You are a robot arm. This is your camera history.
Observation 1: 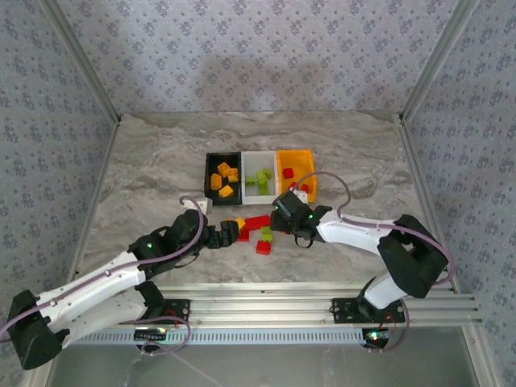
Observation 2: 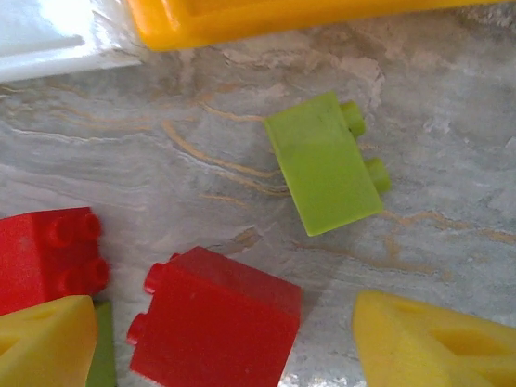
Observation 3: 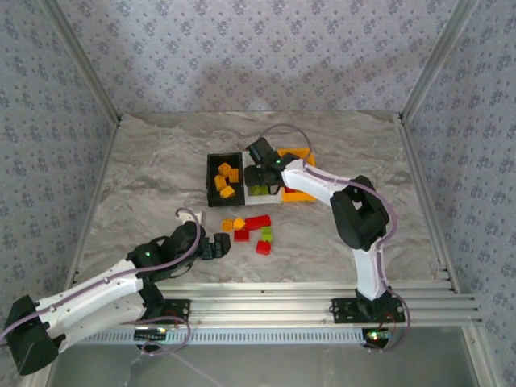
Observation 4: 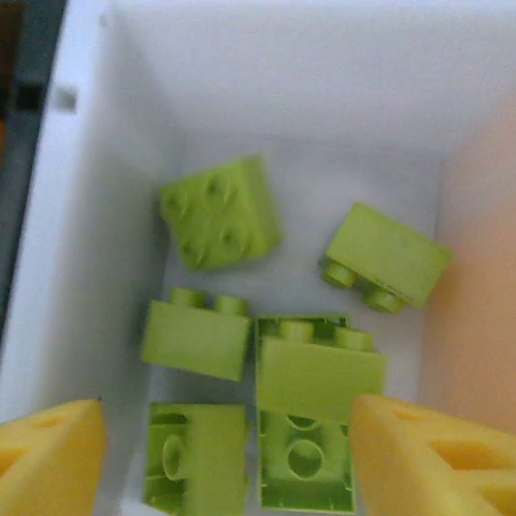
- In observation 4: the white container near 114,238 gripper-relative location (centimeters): left: 3 / up: 3 / forward: 4
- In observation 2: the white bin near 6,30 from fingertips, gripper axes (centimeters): left: 6 / up: 7 / forward: 4
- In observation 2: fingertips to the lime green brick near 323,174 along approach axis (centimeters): 1
